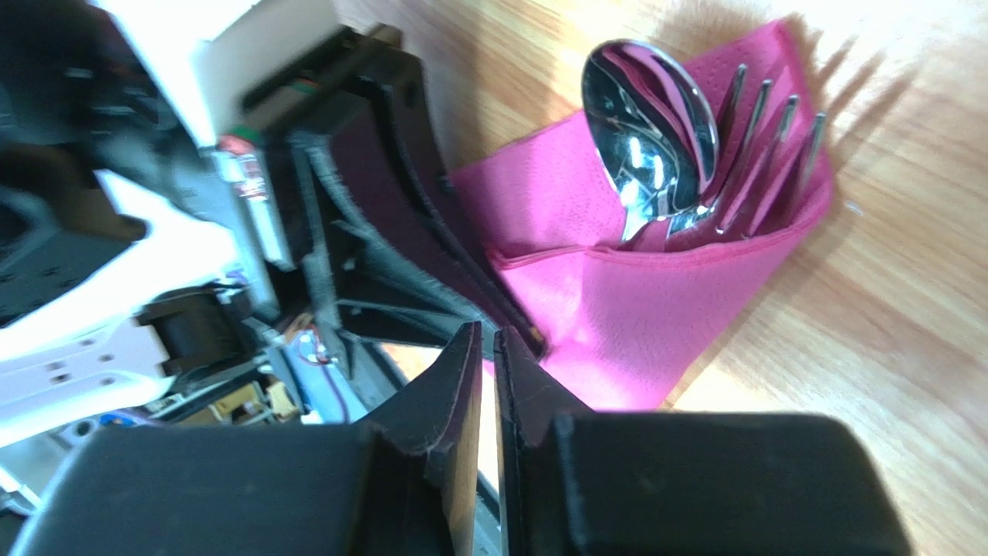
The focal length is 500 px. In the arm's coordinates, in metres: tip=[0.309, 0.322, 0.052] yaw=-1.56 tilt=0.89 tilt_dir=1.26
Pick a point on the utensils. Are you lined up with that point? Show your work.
Utensils: at (644, 127)
Where the gripper would land if lowered vertically: (566, 285)
Error right in the image ≈ 0.026 m
Error up in the image ≈ 0.064 m
Image right, in the arm's axes = (cos(yaw), sin(yaw)) = (cos(-1.56), sin(-1.56)) = (0.011, -1.000)
Image up, in the arm's axes = (-sin(yaw), cos(yaw)) = (1.000, 0.011)
Move = error right × image right + error up × image up = 0.026 × (0.011, -1.000) + 0.064 × (1.000, 0.011) = (0.064, -0.025) m
Target = tip + move = (0.309, 0.322) + (0.064, -0.025) = (0.373, 0.297) m
Length of the move = √(0.064² + (-0.025)²) = 0.069 m
Lined up (within 0.02 m)? 0.069 ≥ 0.02, so no
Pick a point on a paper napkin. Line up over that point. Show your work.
Paper napkin: at (650, 313)
Where the gripper would land if lowered vertically: (566, 285)
Error right in the image ≈ 0.032 m
Error up in the image ≈ 0.009 m (measured in the arm's xy plane; from this camera angle, the point appears below the landing spot)
Image right, in the arm's axes = (cos(yaw), sin(yaw)) = (cos(-1.56), sin(-1.56)) = (0.011, -1.000)
Image up, in the arm's axes = (-sin(yaw), cos(yaw)) = (1.000, 0.011)
Move = error right × image right + error up × image up = 0.032 × (0.011, -1.000) + 0.009 × (1.000, 0.011) = (0.009, -0.032) m
Target = tip + move = (0.309, 0.322) + (0.009, -0.032) = (0.318, 0.290) m
Length of the move = √(0.009² + (-0.032)²) = 0.033 m
Lined up already (within 0.02 m)? 0.033 ≥ 0.02, so no
